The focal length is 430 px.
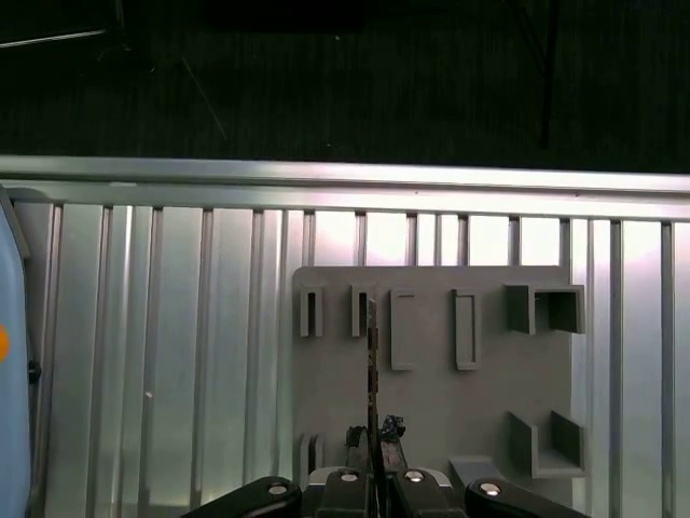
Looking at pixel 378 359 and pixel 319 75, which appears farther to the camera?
pixel 319 75

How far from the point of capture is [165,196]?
0.33 m

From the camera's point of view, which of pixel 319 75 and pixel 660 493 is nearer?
pixel 660 493

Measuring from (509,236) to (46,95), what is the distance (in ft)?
4.25

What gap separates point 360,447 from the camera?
0.31 metres

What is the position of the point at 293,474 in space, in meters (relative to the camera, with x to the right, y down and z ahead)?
(-0.038, 0.157, 0.317)

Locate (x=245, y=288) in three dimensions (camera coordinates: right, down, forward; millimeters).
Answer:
(-76, 19, 326)

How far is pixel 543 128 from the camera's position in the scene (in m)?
1.12

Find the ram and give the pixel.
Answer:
(372,357)

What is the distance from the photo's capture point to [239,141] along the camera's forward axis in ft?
3.69

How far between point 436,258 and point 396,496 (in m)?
0.24

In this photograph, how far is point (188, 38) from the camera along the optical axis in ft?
3.74

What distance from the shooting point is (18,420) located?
0.945 ft

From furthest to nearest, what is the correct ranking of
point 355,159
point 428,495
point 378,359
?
1. point 355,159
2. point 378,359
3. point 428,495

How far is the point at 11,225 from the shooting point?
0.30 metres

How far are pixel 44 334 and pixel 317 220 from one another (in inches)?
8.92

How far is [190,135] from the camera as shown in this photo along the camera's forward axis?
112.6 centimetres

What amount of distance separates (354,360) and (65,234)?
0.24 m
